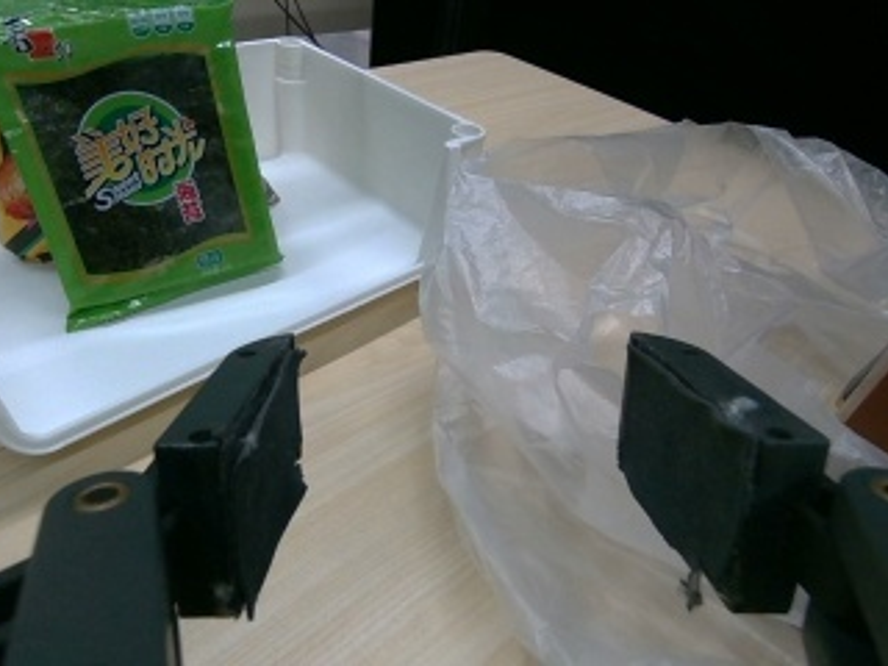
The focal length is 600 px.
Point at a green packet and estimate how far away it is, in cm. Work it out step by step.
Location: (106, 76)
Endpoints: (17, 163), (240, 85)
Span in pixels = √((240 - 17)² + (163 - 85)²) = 236 px
Physical span ≈ 10.4 cm
Distance from the camera = focal length · physical span / span in pixels = 600 · 10.4 / 236 = 26.4 cm
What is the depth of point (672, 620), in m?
0.205
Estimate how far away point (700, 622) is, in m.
0.207
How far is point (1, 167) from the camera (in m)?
0.285
